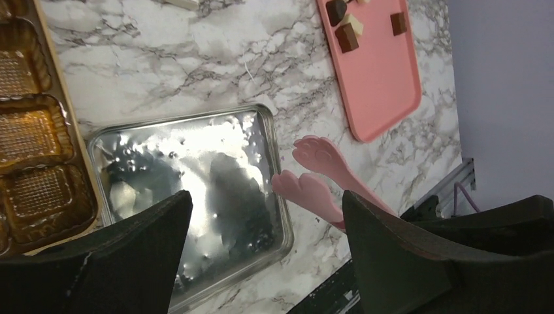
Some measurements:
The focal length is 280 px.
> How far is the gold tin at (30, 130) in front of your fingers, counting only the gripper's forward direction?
0.062 meters forward.
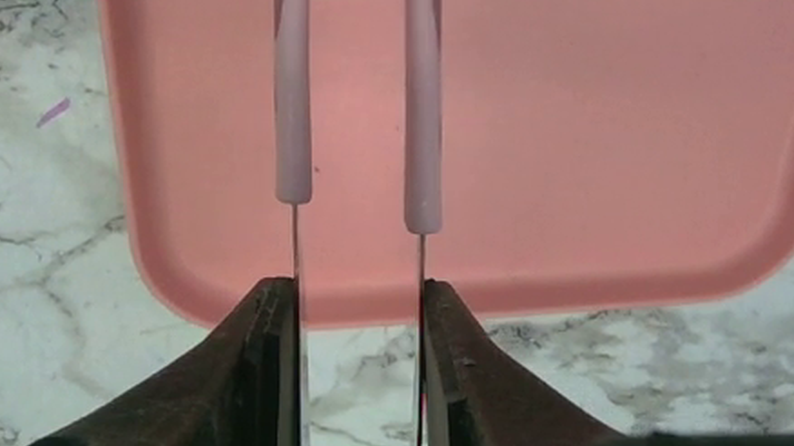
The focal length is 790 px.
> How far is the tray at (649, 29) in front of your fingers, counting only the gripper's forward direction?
0.107 meters forward.
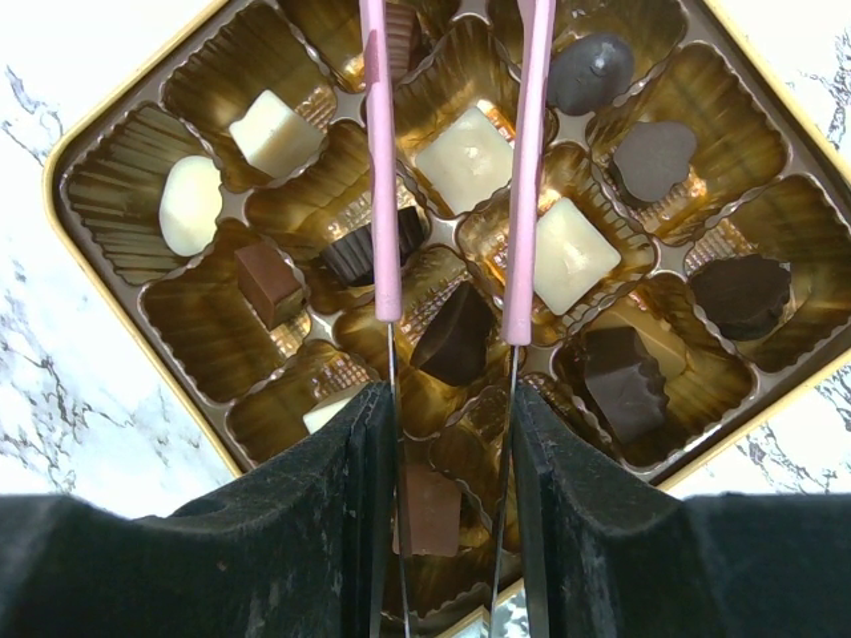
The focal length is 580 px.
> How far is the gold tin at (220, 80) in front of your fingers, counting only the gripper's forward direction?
0.085 meters forward.
